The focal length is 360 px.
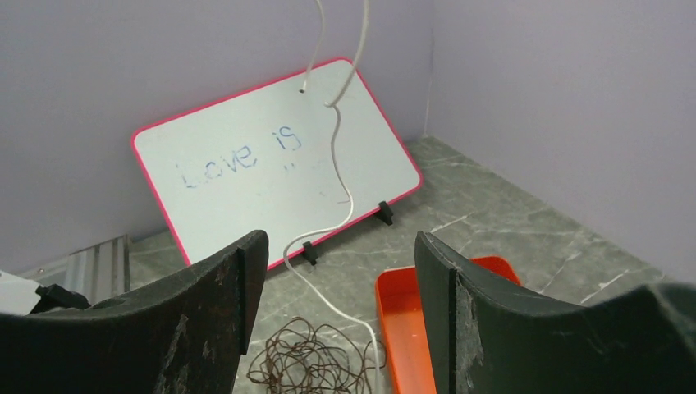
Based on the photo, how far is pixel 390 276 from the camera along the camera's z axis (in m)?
0.487

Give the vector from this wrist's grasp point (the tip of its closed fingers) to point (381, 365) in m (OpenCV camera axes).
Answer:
(0.039, 0.192, 0.290)

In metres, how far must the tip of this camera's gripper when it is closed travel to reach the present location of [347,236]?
0.480

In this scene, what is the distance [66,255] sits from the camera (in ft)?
2.085

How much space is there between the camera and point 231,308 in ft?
0.343

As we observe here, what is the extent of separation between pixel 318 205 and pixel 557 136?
420 mm

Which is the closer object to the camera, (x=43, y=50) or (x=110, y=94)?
(x=43, y=50)

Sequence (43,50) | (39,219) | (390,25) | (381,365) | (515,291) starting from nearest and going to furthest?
(515,291)
(381,365)
(43,50)
(39,219)
(390,25)

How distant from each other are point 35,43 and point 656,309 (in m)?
0.675

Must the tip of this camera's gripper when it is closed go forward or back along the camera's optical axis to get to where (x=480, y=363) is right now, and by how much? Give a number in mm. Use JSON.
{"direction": "back", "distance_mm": 77}

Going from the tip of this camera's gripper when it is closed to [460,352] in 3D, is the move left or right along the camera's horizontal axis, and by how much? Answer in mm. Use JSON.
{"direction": "right", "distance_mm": 31}

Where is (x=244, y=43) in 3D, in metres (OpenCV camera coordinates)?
(-0.189, -0.261, 0.607)

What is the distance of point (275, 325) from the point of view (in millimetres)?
495

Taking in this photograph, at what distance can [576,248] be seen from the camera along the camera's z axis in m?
0.565

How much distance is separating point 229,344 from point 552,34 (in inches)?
25.09

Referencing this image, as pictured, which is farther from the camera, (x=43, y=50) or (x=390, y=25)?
(x=390, y=25)

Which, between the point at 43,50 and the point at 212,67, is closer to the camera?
the point at 43,50

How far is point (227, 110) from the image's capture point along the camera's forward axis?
612 mm

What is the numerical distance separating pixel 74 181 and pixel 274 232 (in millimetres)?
345

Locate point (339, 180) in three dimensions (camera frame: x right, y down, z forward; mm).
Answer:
(-26, -25, 622)

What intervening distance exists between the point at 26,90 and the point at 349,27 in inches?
20.50

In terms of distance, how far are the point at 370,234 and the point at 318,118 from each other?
228 millimetres

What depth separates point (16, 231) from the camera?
1.894 feet

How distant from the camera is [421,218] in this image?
649 millimetres

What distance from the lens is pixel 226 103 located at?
0.615 metres

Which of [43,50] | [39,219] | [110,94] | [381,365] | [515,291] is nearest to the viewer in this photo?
[515,291]

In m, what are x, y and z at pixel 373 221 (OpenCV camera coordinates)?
(0.036, 0.047, 0.652)
